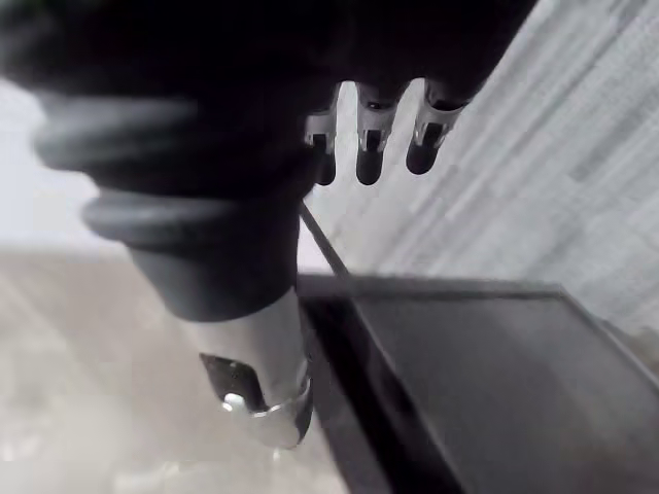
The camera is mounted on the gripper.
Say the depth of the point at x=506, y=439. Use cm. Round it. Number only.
17
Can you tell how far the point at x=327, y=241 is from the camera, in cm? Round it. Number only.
104
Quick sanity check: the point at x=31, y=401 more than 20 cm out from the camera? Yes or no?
No.
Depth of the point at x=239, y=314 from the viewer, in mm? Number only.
77
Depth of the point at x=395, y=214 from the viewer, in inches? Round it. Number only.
33
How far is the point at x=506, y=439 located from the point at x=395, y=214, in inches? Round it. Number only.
28
